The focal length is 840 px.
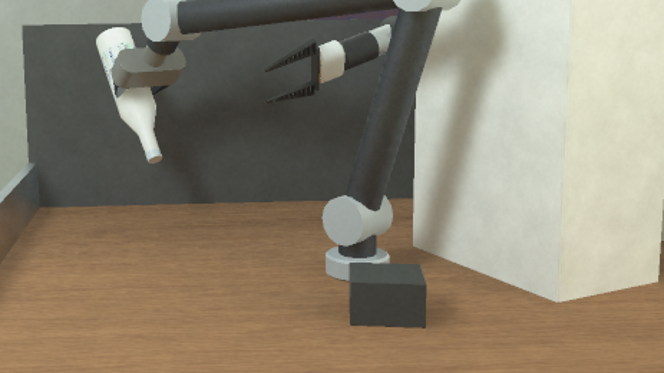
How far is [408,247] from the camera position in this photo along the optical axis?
1575 millimetres

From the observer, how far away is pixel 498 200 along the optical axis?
4.542 feet

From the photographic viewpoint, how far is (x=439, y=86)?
4.828 ft

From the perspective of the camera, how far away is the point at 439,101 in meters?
1.48

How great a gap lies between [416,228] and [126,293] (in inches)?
21.80

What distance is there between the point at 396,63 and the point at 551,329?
427 millimetres

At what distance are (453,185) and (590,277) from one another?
0.26 metres

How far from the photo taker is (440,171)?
4.901ft

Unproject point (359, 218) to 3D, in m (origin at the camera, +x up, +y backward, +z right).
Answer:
(-0.050, -1.341, 0.041)

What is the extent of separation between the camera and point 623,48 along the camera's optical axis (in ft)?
4.22

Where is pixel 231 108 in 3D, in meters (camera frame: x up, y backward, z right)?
(0.173, -1.856, -0.222)

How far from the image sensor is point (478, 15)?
137.3 centimetres

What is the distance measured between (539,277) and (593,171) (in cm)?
17.6

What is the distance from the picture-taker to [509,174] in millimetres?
1357
